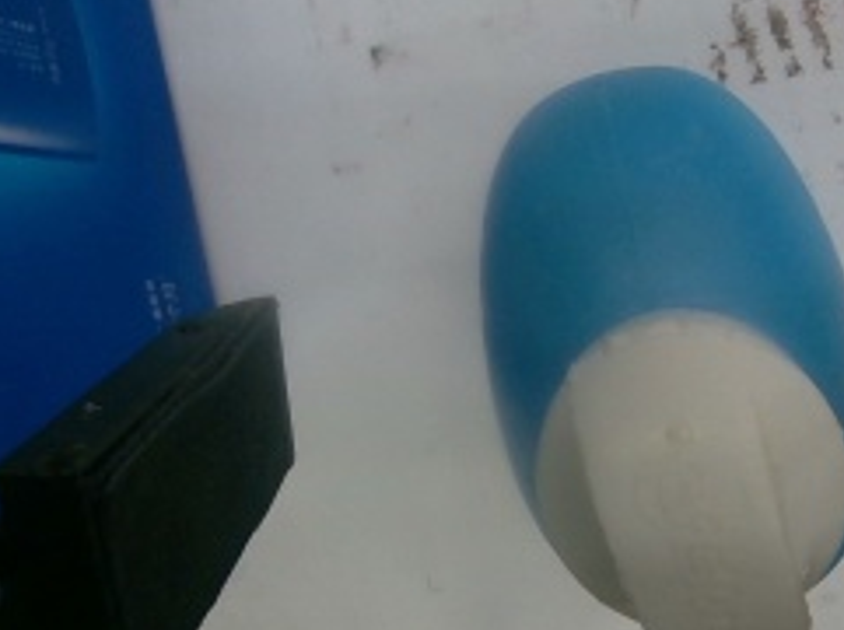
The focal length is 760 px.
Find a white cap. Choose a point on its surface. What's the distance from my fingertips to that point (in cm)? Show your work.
Where the fingertips would meet: pixel (601, 331), depth: about 11.4 cm
White cap: pixel (691, 470), depth: about 7.2 cm
Ahead = object depth - fingertip depth = 7.2 - 11.4 = -4.2 cm
Right of the fingertips: about 0.5 cm
Down from the fingertips: about 1.1 cm
Straight-line distance = sqrt(ahead^2 + right^2 + down^2) = sqrt((-4.2)^2 + 0.5^2 + 1.1^2) = 4.4 cm
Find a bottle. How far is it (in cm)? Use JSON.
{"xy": [677, 351], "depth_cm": 8.3}
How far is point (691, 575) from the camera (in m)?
0.070
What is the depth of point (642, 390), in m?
0.080
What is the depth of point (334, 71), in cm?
26.9
